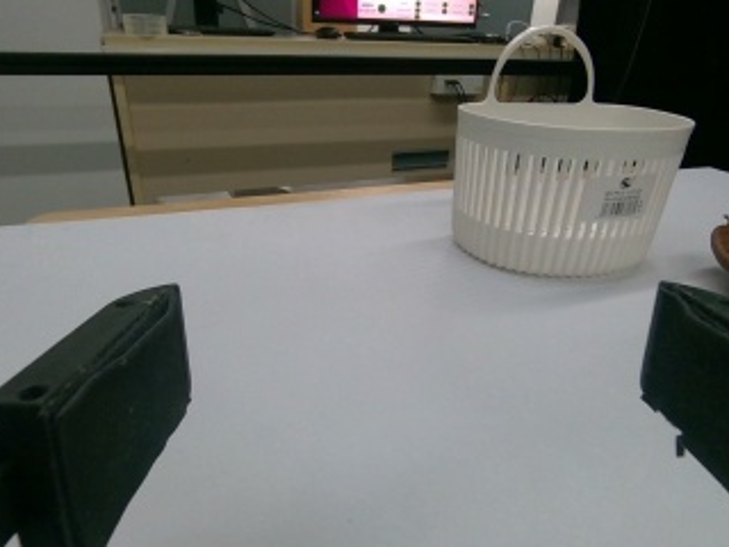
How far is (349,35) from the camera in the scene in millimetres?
1622

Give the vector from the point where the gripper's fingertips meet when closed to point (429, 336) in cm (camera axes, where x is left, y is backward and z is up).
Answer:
(-2.7, -15.8, -2.7)

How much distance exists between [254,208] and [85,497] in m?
0.406

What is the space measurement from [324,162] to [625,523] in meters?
1.475

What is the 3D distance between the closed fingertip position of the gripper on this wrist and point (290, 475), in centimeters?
10.4

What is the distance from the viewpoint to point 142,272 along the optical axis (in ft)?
1.081

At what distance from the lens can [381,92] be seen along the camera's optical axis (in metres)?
1.517

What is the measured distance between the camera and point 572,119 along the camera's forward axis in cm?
39.7

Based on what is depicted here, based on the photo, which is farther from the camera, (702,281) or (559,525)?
(702,281)

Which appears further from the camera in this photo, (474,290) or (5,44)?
(5,44)

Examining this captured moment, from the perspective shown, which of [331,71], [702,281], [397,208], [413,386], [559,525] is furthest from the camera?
[331,71]

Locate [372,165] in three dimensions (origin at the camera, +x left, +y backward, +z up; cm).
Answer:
(-2.6, -162.6, 35.5)

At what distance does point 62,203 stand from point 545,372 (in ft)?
4.605

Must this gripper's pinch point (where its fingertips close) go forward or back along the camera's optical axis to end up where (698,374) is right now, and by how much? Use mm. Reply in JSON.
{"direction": "back", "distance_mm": 33}

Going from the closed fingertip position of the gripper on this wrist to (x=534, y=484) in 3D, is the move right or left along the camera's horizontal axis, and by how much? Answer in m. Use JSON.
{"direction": "right", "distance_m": 0.054}

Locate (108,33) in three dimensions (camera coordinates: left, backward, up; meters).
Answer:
(0.637, -1.215, 0.597)

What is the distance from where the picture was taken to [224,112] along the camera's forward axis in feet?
4.535

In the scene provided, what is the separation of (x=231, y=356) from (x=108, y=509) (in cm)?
18.5

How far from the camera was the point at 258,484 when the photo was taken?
0.179m

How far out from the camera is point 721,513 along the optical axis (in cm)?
17.4

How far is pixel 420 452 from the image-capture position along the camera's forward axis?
0.642ft

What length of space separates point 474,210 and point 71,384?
0.315 metres

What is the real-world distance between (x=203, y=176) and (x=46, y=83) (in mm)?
436

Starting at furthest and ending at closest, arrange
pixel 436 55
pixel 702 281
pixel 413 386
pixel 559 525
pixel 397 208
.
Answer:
pixel 436 55 > pixel 397 208 > pixel 702 281 > pixel 413 386 > pixel 559 525

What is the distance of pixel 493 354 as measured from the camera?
0.849ft

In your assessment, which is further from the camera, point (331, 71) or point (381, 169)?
point (381, 169)

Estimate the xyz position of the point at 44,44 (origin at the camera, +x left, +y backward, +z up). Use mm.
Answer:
(753, -1147, 539)
